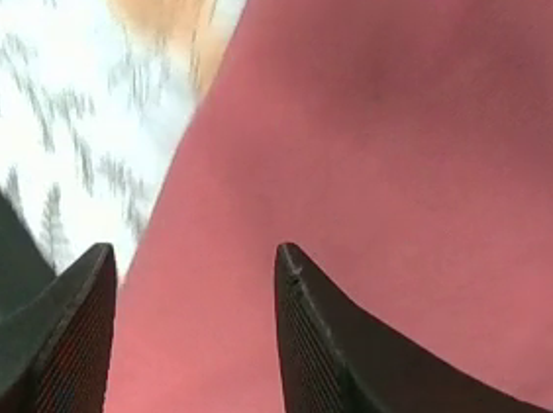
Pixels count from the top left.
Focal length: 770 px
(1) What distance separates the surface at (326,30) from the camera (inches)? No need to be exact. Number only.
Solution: 7
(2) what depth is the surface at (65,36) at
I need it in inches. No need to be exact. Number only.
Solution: 9
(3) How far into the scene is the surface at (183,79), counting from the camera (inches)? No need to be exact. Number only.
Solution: 8
